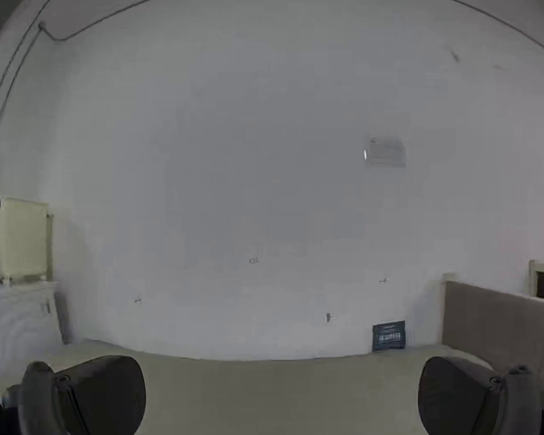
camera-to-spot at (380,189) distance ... 1098mm.
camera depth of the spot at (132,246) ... 1169mm.
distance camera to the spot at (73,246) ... 1205mm.
